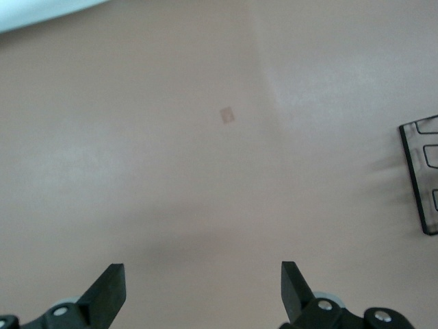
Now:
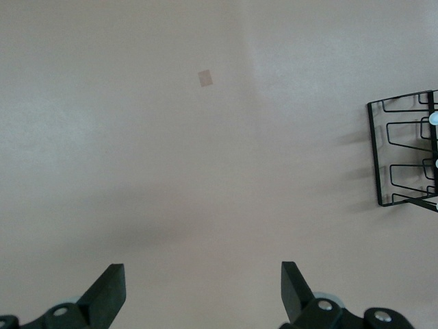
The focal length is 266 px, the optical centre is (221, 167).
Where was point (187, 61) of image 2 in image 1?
[208, 100]
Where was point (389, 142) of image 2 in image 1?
[428, 165]
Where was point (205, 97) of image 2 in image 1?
[228, 133]
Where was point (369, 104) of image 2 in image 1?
[401, 127]
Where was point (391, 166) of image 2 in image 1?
[434, 191]
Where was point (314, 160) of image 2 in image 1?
[346, 188]
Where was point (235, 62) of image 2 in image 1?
[256, 97]
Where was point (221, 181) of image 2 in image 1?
[250, 216]
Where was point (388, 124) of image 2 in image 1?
[425, 146]
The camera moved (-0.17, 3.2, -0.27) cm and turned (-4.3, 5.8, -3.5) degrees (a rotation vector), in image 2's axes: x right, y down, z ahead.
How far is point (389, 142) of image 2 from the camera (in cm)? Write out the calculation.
Same point in image 1: (428, 165)
Lens distortion: small
Without the rotation = (428, 165) rotated by (4.3, -5.8, 3.5) degrees = (388, 157)
Parallax in y = 157 - 142 = 15 px
Pixels from centre = 157 - 167 = -10 px
Depth = (focal length * move down - pixels from centre * move ahead) / parallax = (266 * 3.2 - (-10) * (-0.27)) / 15 = (851.2 - 2.7) / 15 = 848.5 / 15 = 56.6 cm
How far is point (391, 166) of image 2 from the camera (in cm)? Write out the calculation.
Same point in image 1: (434, 191)
Lens distortion: small
Without the rotation = (434, 191) rotated by (4.3, -5.8, 3.5) degrees = (391, 181)
Parallax in y = 181 - 166 = 15 px
Pixels from centre = 181 - 167 = 14 px
Depth = (focal length * move down - pixels from centre * move ahead) / parallax = (266 * 3.2 - 14 * (-0.27)) / 15 = (851.2 - (-3.78)) / 15 = 854.98 / 15 = 57.0 cm
